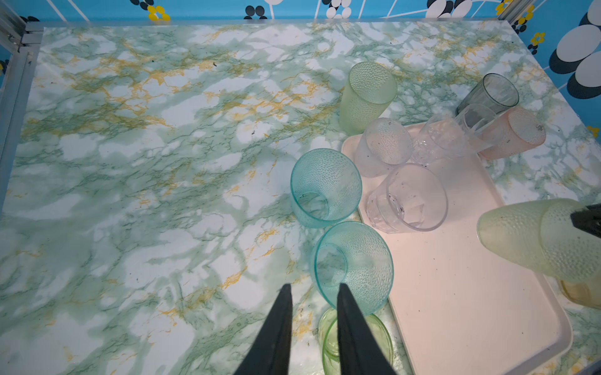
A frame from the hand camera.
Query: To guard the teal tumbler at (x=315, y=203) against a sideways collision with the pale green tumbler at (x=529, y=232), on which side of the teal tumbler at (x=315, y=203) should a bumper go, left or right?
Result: Right.
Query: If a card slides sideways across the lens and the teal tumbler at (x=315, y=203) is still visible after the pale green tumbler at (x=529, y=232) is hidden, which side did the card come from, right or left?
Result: Right.
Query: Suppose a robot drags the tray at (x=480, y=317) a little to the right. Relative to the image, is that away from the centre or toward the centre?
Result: Away from the centre.
